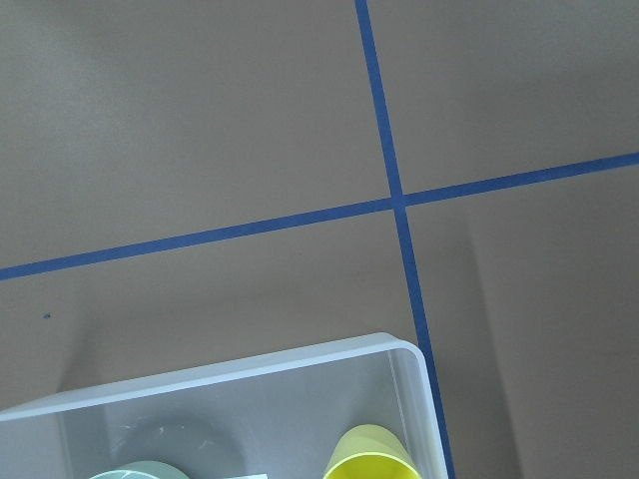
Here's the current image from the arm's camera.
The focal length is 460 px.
- Does pixel (17, 290) fall at a range of less than 30 in from the camera?
- Yes
- Has pixel (65, 461) got more than 30 in of space between it and the camera?
- No
- In this picture, how far from the camera is pixel (462, 261)?
- It's 15.1 in away.
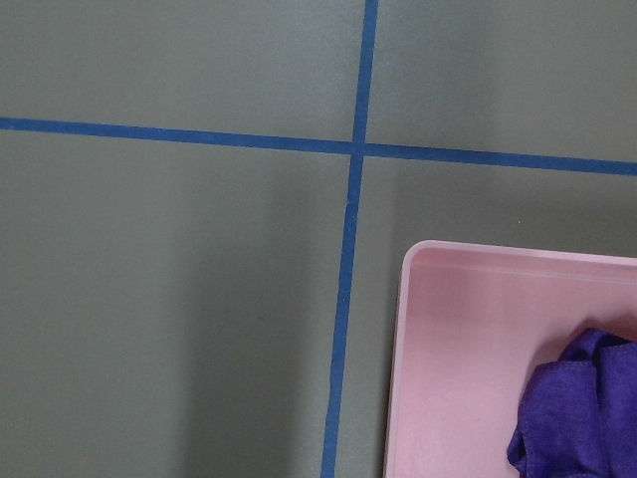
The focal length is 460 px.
- Does pixel (289, 131) fall at a range of less than 6.3 in from the camera?
- No
- Has the pink tray @ (478, 329) got more than 20 in of space between it and the camera?
- No
- In this picture, how far from the camera is pixel (225, 426)?
- It's 14.0 in away.
